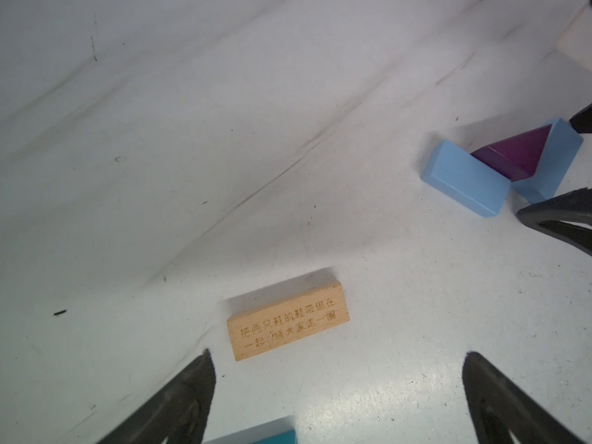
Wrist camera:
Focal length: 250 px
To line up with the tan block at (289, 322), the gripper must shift left.
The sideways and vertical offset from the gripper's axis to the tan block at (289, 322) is 25 millimetres to the left and 36 millimetres down.
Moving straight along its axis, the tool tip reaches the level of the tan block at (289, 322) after 52 millimetres.
